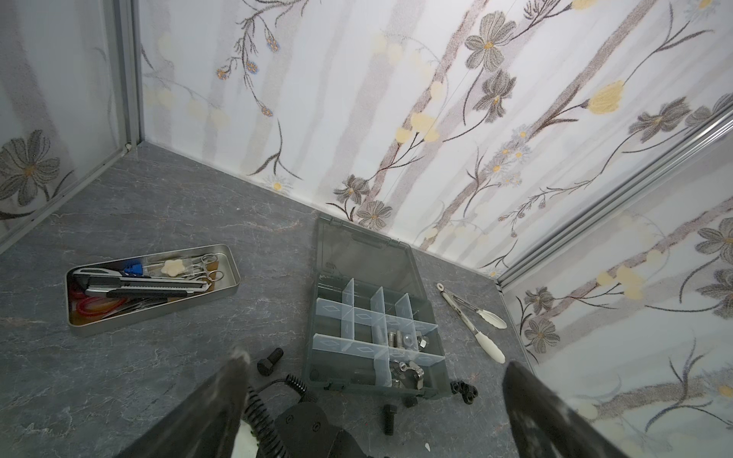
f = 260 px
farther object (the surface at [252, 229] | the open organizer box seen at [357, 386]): The surface at [252, 229]
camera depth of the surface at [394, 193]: 74 cm
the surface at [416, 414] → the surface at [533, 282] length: 66 cm
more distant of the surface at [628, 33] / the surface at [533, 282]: The surface at [533, 282]
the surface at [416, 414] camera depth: 49 cm
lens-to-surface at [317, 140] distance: 62 cm
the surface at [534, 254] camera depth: 92 cm
